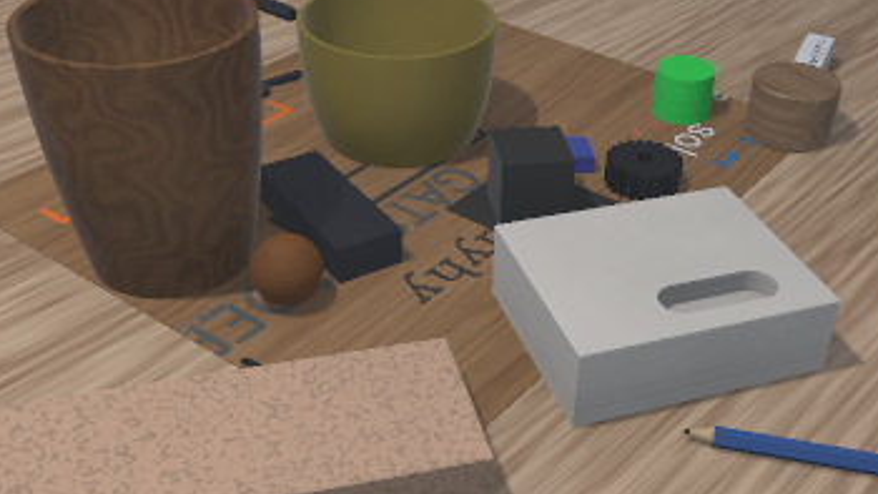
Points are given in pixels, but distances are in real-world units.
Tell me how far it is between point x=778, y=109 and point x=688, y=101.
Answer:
about 0.051 meters
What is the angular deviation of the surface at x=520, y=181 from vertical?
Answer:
about 0°
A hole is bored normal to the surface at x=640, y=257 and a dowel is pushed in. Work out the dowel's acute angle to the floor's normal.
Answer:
about 0°
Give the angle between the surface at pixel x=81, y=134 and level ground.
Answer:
about 86°
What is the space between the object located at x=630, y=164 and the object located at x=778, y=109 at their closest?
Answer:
about 0.062 meters
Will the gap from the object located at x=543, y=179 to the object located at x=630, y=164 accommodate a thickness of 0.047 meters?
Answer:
no
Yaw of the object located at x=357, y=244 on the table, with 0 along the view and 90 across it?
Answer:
about 32°
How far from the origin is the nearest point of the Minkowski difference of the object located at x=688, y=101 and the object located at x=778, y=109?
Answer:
about 0.020 meters
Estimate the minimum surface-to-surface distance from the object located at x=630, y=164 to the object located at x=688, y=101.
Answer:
about 0.050 meters
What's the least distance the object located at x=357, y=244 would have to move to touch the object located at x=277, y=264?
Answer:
about 0.008 meters
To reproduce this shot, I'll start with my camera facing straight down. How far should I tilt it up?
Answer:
about 56°
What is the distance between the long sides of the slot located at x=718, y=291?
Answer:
about 0.018 meters
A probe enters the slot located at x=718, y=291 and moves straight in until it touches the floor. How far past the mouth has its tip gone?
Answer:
about 0.010 meters
